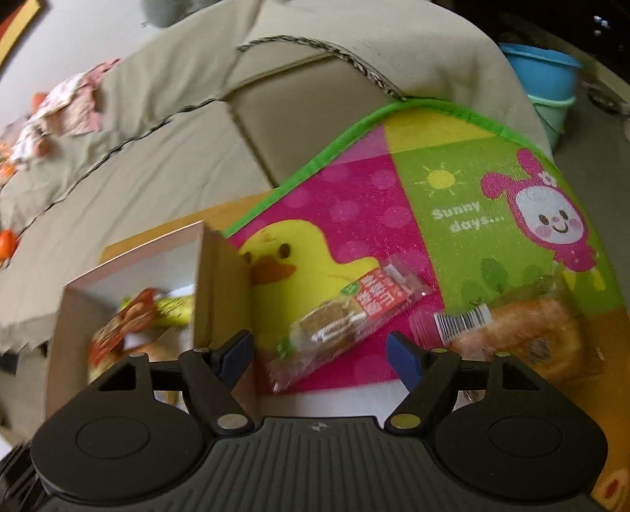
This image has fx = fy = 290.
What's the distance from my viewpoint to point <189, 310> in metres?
0.221 m
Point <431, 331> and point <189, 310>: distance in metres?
0.184 m
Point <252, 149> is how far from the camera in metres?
0.277 m
